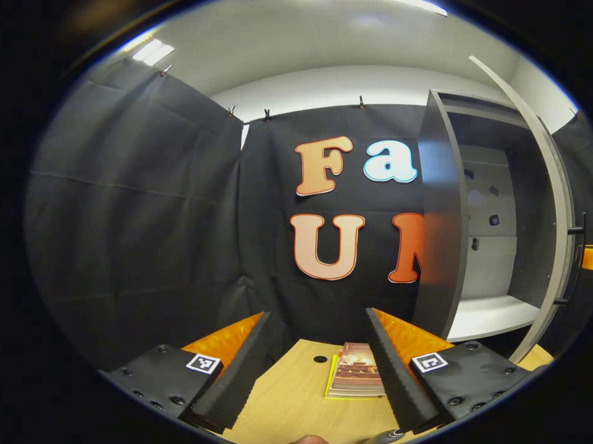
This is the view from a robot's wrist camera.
What's the spatial distance between point (239, 311) and point (269, 203)? [metres] Answer in JSON. Answer: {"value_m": 0.621}
How far back from the lens is point (200, 110)? [metres] Answer in JSON. Answer: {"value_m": 0.704}
Guess how far point (394, 108) is from the lens. [metres] Answer in JSON. Answer: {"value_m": 0.754}
Camera distance of point (380, 211)? [metres] Answer in JSON. Answer: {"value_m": 0.707}
Distance of point (380, 211) relative to point (227, 249)? [metres] Answer in JSON. Answer: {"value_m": 0.697}
When you look at this photo, can you tell me which of the two, point (286, 92) or point (227, 249), is positioned farther away from the camera that took it? Answer in JSON. Answer: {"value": "point (286, 92)"}
What is the depth value of point (239, 311)? [metres] Answer in JSON. Answer: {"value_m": 0.842}
Need depth of point (269, 203) from the camera. [metres] Answer in JSON. Answer: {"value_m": 0.954}
